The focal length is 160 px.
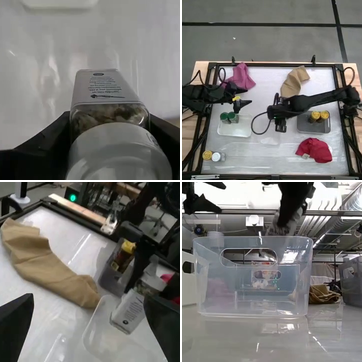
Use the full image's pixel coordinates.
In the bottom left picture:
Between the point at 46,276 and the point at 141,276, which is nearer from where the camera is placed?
the point at 141,276

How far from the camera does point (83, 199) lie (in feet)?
7.028

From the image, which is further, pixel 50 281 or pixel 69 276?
pixel 69 276

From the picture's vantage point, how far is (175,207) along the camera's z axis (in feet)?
0.730

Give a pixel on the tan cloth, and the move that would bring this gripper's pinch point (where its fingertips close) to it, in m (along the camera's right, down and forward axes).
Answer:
(47,264), offset (-0.122, -0.042, 0.347)

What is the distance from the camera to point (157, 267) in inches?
26.46

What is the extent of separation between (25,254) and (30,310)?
0.377m

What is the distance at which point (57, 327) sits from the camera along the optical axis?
0.348 m

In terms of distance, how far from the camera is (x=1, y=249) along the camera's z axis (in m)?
0.442

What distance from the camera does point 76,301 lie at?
404 mm

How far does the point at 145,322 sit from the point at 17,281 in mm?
355

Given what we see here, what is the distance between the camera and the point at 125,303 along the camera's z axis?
271mm

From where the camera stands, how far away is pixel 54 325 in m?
0.347

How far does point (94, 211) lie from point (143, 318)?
261.0cm

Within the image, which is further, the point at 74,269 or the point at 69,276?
the point at 74,269

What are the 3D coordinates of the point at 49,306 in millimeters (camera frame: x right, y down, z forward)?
(-96, 82, 375)

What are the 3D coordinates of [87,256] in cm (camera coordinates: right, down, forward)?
(-1.1, -5.2, 56.0)

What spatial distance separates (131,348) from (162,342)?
0.326 m
